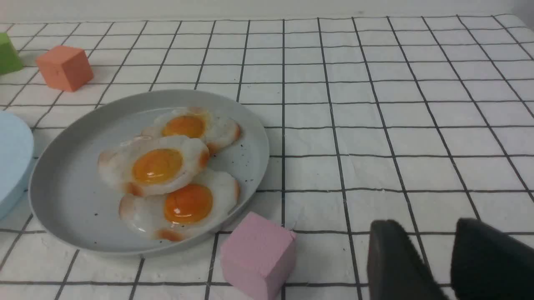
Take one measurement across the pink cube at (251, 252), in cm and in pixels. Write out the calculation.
Physical size ≈ 4.5 cm
Opposite edges: (227, 238), (288, 274)
Size in pixels = √((288 − 227)² + (274 − 238)²) = 71 px
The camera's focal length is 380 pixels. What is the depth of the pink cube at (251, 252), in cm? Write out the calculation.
Distance from the camera = focal length × physical size ÷ size in pixels = 380 × 4.5 ÷ 71 = 24.1 cm
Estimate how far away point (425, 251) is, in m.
0.256
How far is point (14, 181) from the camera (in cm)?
31.1
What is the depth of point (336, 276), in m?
0.244
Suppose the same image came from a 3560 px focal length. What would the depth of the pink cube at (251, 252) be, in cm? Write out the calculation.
Distance from the camera = focal length × physical size ÷ size in pixels = 3560 × 4.5 ÷ 71 = 225.6 cm
